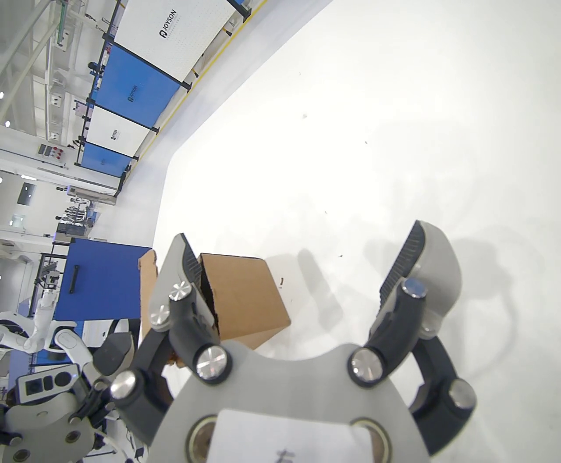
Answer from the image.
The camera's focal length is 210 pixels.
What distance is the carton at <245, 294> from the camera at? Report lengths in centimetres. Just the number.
19.7
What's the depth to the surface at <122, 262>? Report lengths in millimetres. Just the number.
1136
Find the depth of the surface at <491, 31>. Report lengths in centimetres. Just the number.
15.1
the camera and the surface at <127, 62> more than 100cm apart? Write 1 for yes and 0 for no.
1
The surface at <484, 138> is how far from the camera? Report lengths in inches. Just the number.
5.7
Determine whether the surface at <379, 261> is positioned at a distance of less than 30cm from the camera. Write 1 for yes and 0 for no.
1
